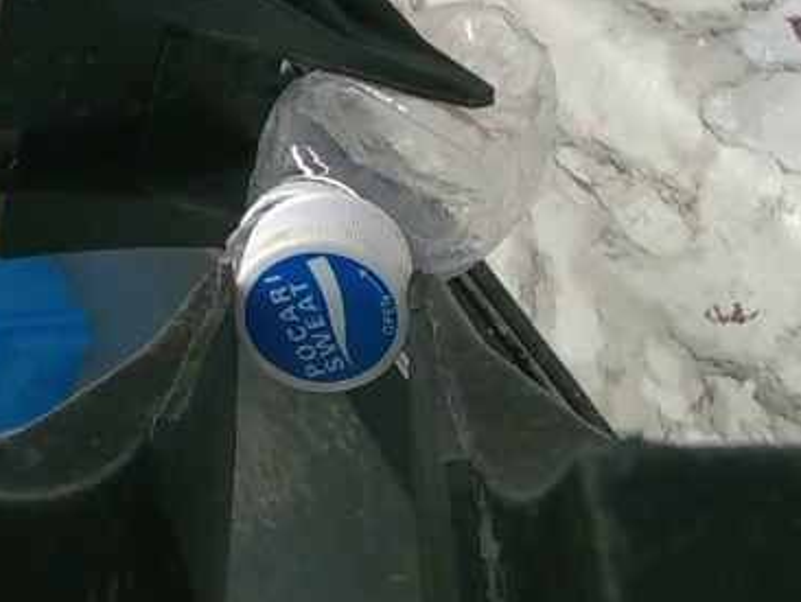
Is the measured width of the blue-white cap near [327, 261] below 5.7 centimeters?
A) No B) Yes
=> B) Yes
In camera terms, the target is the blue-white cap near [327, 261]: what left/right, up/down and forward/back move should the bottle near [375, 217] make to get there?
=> Left by 0.7 centimeters / down by 0.6 centimeters / back by 1.1 centimeters.
